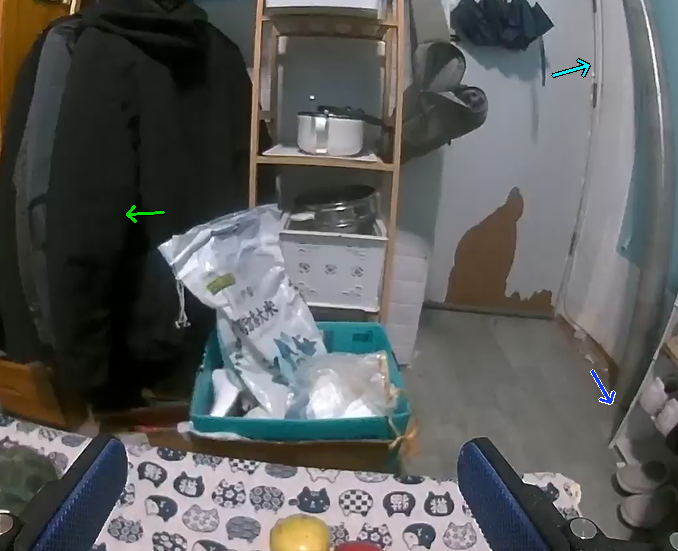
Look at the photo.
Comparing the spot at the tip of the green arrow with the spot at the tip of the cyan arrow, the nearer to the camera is the spot at the tip of the green arrow.
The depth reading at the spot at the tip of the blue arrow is 122.6 cm.
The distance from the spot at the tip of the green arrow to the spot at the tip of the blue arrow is 162.0 cm.
